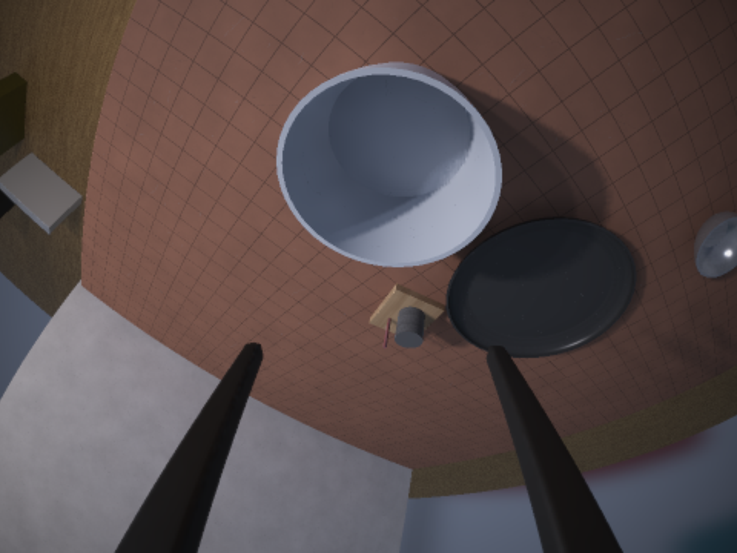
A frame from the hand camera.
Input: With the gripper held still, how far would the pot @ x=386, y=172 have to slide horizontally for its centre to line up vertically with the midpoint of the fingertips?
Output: 2 cm.
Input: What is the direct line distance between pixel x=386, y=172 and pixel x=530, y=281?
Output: 20 cm.
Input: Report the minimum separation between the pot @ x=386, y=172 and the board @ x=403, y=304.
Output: 11 cm.
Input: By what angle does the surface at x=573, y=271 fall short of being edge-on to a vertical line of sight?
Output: 90°.
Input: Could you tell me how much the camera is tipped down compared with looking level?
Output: 44°.
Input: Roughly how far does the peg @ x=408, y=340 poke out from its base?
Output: 4 cm.
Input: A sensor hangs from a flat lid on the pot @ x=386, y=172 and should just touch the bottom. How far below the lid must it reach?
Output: 8 cm.
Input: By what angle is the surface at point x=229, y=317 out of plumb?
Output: 90°.
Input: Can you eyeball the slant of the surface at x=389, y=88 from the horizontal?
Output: 0°.
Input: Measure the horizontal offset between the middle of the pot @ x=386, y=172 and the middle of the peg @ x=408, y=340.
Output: 22 cm.
